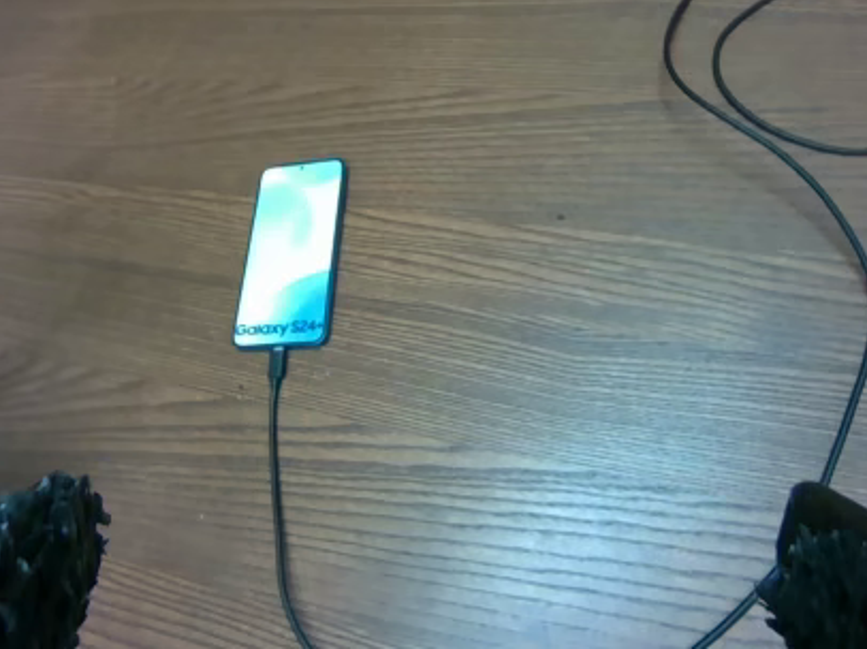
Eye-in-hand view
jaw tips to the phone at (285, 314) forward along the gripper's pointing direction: 37.7 cm
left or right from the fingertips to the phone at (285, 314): left
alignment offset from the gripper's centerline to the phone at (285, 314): 12.2 cm to the left; 17.8 cm down
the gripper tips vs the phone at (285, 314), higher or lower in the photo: lower
